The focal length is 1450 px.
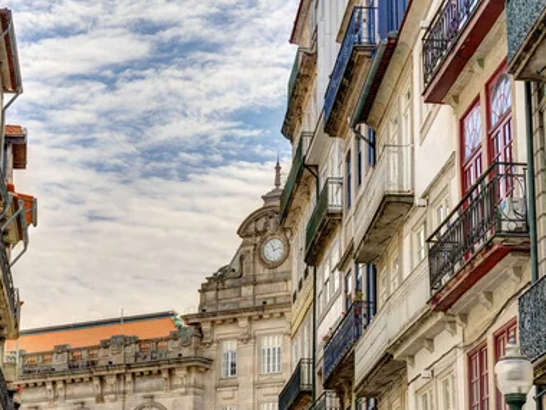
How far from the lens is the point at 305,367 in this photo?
40.9 metres

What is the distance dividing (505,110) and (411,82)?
258 inches

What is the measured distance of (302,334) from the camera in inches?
1745

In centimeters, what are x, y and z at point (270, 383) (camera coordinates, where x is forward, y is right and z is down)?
(6839, -10, 843)

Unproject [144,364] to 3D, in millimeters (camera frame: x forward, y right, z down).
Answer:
(71564, -6376, 7909)

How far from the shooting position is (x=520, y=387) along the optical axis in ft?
43.3

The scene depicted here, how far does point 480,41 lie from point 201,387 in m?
52.7

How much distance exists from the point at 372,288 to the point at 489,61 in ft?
34.9

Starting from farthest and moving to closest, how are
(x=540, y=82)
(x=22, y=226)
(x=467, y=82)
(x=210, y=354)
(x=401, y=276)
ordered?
(x=210, y=354) → (x=22, y=226) → (x=401, y=276) → (x=467, y=82) → (x=540, y=82)

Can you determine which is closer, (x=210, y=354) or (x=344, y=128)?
(x=344, y=128)

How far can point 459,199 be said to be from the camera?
21.5m

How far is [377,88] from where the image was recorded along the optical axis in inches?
1092

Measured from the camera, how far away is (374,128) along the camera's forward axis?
2963 cm

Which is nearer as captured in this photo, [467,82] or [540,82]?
[540,82]

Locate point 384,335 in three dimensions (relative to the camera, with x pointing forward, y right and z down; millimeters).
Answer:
(25208, 1937, 2275)

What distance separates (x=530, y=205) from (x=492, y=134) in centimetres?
271

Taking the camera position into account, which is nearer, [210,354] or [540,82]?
[540,82]

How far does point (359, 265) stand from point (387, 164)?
6.21 m

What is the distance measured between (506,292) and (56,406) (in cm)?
5860

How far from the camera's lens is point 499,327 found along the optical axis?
19.0m

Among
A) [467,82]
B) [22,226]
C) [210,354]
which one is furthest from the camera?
[210,354]

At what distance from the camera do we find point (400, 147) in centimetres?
2561

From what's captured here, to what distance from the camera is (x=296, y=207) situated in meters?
45.6
